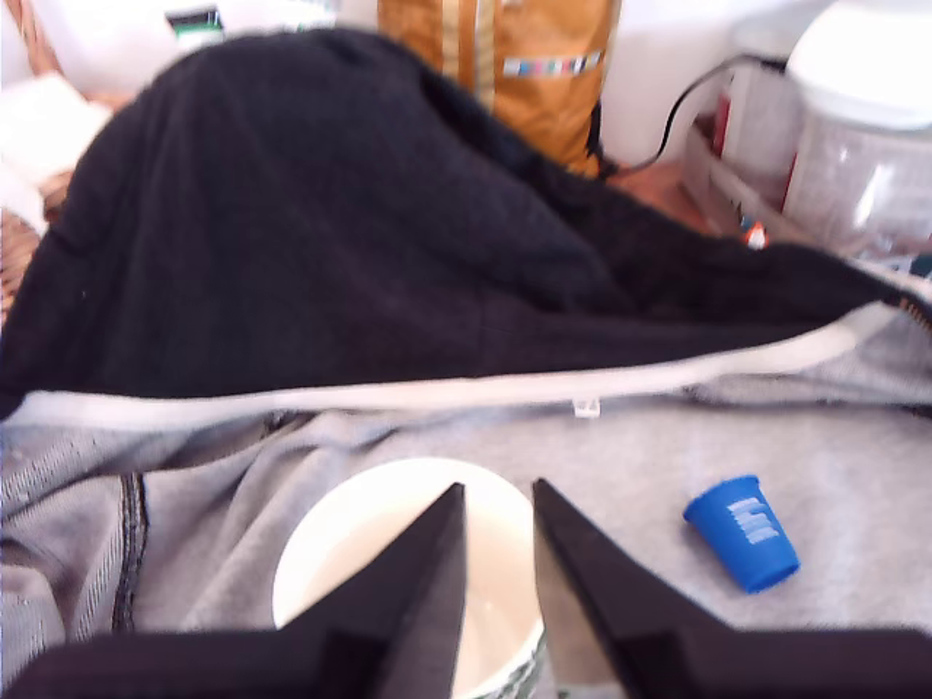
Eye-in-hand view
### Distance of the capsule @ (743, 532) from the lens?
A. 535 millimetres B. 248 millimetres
B. 248 millimetres

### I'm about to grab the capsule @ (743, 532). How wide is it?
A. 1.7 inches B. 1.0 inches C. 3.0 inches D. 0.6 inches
B. 1.0 inches

